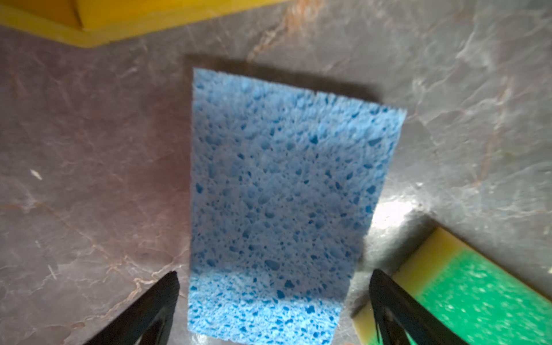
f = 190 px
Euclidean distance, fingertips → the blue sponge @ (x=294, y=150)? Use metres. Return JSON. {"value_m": 0.063}
